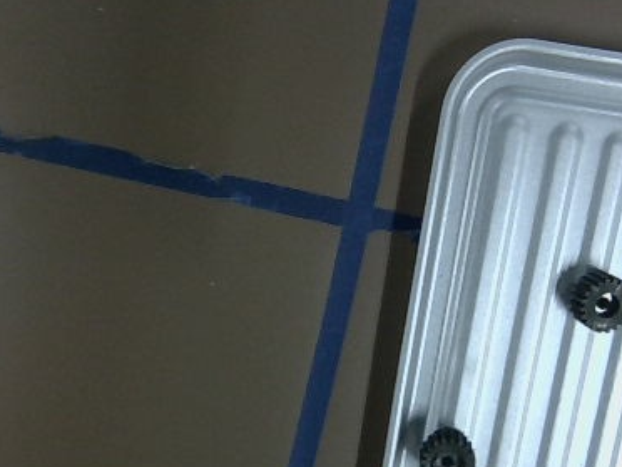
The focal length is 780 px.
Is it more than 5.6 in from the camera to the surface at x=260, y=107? Yes
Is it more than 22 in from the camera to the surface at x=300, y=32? No
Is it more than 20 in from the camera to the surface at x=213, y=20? No
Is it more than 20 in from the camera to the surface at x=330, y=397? No
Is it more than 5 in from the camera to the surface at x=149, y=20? Yes
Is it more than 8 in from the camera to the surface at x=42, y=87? Yes
